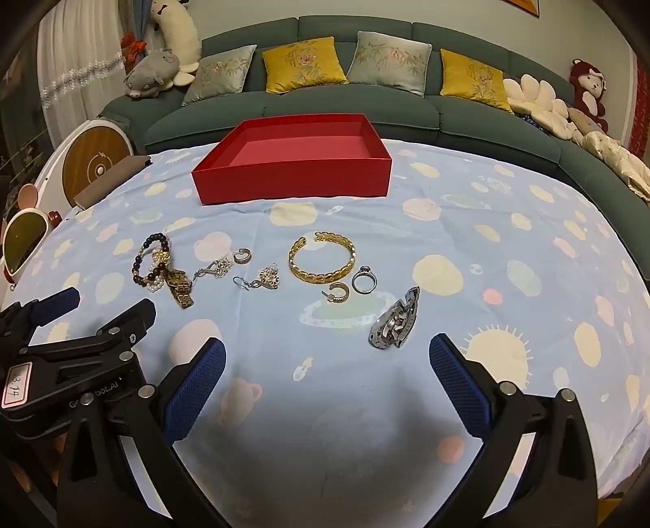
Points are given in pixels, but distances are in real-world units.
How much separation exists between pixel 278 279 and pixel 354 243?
79mm

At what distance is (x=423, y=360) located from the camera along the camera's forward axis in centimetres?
15.2

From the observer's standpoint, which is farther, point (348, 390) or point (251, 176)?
point (251, 176)

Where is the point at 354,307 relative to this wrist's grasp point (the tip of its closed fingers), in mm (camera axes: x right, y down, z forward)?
(21, -3, 57)

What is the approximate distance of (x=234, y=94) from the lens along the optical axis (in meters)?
1.026

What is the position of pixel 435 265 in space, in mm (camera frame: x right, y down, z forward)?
(100, 2, 211)

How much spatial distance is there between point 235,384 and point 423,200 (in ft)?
0.913

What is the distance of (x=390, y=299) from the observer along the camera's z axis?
190 millimetres

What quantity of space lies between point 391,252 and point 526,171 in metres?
0.452

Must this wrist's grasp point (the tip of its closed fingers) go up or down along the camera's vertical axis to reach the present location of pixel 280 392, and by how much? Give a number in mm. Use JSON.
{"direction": "down", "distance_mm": 46}

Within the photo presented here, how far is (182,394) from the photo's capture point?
2.57 inches

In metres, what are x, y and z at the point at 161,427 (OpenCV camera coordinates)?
(-0.048, 0.048, 0.050)

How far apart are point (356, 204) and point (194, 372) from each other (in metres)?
0.242

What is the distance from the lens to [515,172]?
0.371 m

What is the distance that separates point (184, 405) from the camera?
0.065 m

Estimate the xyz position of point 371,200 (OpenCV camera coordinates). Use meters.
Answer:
(0.054, -0.074, 0.283)

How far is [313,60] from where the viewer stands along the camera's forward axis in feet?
3.195

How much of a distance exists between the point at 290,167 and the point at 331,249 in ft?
0.344

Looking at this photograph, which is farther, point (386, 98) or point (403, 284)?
point (386, 98)

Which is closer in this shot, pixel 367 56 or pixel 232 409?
pixel 232 409

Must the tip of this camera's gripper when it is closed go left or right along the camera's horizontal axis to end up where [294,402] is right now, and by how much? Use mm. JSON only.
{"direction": "left", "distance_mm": 20}

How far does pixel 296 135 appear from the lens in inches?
17.32

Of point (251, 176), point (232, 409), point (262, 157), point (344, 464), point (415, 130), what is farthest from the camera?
point (415, 130)

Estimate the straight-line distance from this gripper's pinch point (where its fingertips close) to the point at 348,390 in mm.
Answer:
47

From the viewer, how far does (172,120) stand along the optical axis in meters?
0.911

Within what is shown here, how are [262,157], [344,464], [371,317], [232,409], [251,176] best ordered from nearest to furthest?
[344,464] → [232,409] → [371,317] → [251,176] → [262,157]

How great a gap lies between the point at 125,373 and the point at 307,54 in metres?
1.453
